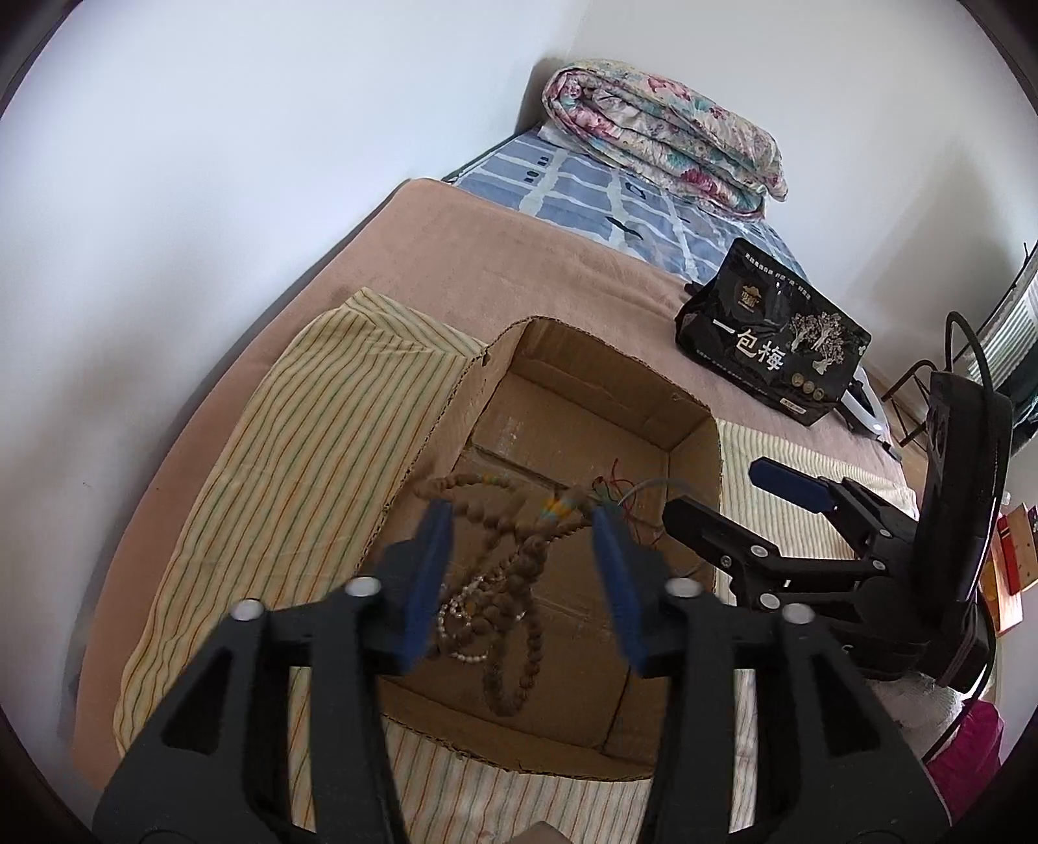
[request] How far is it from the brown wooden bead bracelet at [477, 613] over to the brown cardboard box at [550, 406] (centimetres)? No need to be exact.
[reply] 16
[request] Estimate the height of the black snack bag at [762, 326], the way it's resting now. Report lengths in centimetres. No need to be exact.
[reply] 13
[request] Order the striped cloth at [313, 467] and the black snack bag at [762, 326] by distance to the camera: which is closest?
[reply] striped cloth
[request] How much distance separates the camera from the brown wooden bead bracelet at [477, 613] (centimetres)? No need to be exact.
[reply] 20
